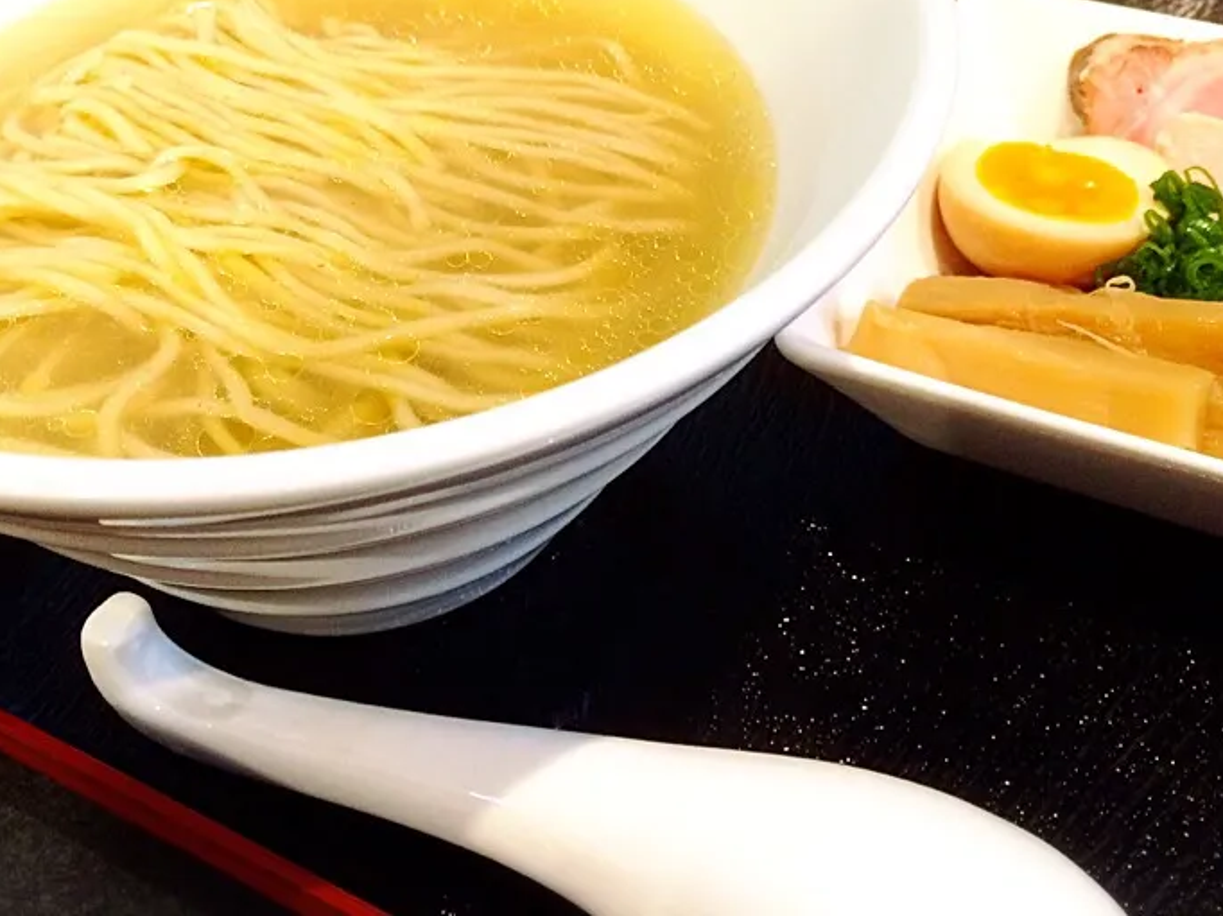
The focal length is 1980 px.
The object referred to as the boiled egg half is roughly 4.6cm long.
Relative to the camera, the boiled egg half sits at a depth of 42.7cm.
